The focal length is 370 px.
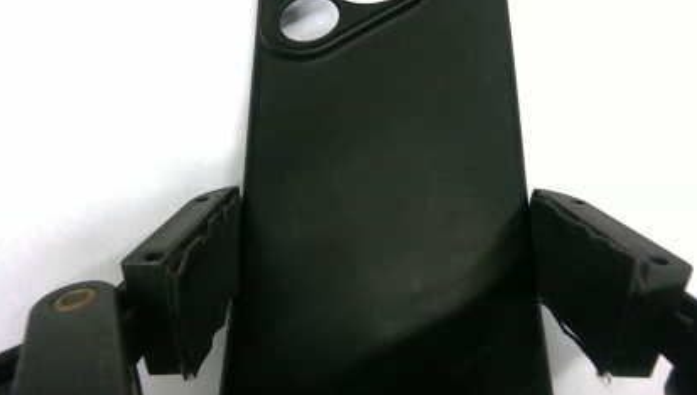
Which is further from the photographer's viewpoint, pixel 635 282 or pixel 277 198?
pixel 277 198

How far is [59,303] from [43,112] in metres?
0.109

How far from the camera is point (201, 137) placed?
0.132 m

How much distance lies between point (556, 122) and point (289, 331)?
0.115 meters

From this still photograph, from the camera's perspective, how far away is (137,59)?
5.47 inches

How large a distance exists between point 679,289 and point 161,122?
151 mm

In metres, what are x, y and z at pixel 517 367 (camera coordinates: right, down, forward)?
(0.042, 0.042, 0.090)

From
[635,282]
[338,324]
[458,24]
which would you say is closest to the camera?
[635,282]

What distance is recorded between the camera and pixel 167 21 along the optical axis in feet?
0.467

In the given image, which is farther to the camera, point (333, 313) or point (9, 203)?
point (9, 203)

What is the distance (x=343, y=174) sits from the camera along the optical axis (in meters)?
0.103

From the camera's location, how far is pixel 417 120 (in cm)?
10.7

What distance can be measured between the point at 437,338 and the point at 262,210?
0.187 ft

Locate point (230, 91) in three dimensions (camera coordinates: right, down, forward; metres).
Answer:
(-0.043, -0.038, 0.133)

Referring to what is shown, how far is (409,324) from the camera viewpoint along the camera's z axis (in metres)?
0.093

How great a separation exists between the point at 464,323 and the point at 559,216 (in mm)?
34

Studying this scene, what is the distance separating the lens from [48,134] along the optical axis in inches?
5.20

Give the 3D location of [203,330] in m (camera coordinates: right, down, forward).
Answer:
(-0.030, 0.028, 0.076)

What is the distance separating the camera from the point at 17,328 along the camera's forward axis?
0.363 feet

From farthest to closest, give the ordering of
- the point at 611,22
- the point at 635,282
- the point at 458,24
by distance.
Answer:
the point at 611,22
the point at 458,24
the point at 635,282

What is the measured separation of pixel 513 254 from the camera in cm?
9.6

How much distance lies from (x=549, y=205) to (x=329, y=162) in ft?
0.189

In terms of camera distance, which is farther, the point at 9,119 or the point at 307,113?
the point at 9,119
